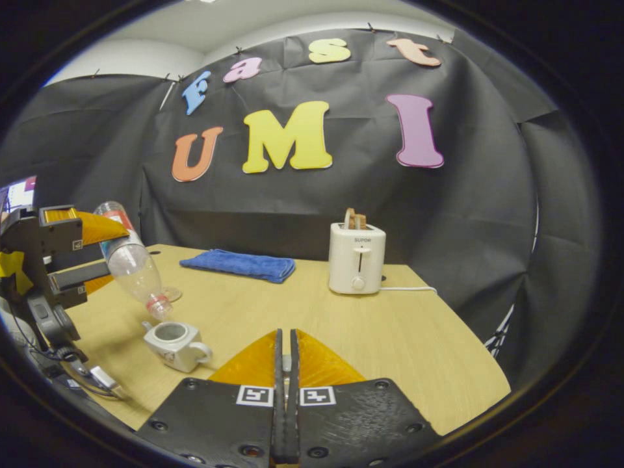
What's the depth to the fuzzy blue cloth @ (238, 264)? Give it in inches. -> 23.3 inches
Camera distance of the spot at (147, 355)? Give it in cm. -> 17.1 centimetres
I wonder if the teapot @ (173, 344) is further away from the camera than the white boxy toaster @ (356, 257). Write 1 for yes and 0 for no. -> 0
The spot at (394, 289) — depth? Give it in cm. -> 48.0 centimetres
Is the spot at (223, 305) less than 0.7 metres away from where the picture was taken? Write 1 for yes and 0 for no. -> 1
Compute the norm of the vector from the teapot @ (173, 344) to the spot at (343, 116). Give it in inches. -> 31.5 inches
